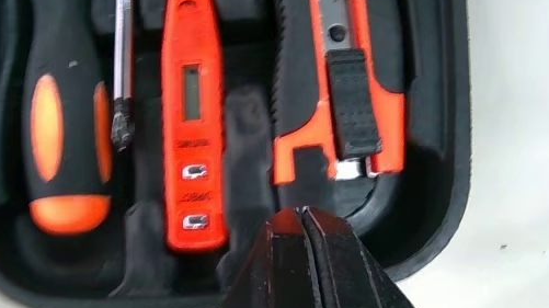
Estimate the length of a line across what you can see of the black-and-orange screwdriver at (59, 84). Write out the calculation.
Real span ≈ 2.2 cm
Edge pixels: (25, 87), (103, 82)
Span in the image = √((103 − 25)² + (87 − 82)²) = 78 px
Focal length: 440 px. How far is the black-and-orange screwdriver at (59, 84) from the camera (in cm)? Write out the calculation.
Depth = focal length × real span / span in the image = 440 × 2.2 / 78 = 12.4 cm
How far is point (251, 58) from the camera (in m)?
0.136
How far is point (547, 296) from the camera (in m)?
0.134
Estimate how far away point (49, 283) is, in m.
0.118
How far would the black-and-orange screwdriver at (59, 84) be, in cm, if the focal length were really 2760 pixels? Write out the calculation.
Depth = focal length × real span / span in the image = 2760 × 2.2 / 78 = 77.8 cm
